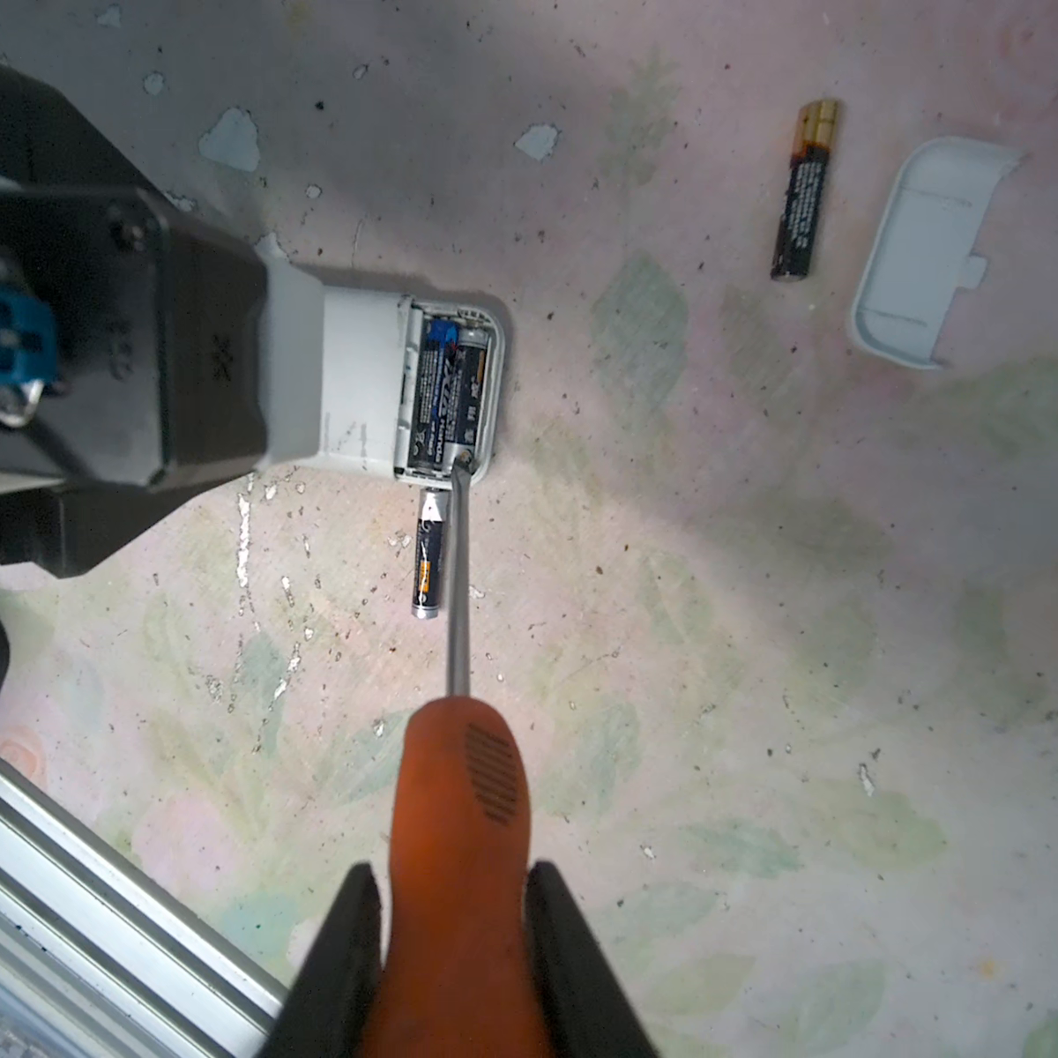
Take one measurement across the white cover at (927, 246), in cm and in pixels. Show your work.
Real size ≈ 3.2 cm
Endpoints: (878, 230), (984, 266)
Size in the image = sqrt((984 - 878)^2 + (266 - 230)^2) = 112 px
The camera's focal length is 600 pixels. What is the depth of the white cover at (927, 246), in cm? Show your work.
Distance = focal length * real size / size in the image = 600 * 3.2 / 112 = 17.1 cm
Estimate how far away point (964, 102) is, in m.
0.171
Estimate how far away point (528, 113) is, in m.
0.185
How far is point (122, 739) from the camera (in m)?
0.247
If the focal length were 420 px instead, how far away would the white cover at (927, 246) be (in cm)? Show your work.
Distance = focal length * real size / size in the image = 420 * 3.2 / 112 = 12.0 cm
